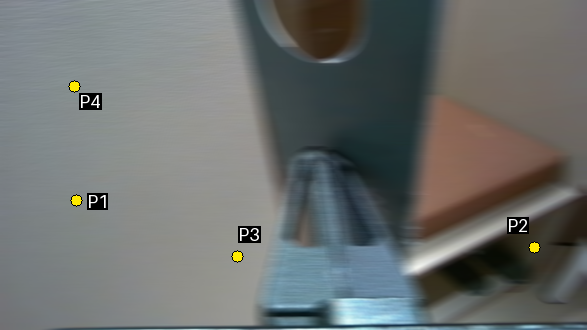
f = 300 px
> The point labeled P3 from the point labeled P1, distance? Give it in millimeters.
The distance is about 122 mm.
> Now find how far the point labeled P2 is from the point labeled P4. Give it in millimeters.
Estimated: 1120 mm.
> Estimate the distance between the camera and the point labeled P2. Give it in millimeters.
It's roughly 863 mm from the lens.
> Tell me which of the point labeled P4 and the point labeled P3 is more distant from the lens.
the point labeled P3
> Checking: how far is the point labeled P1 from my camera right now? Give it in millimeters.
Estimated at 169 mm.
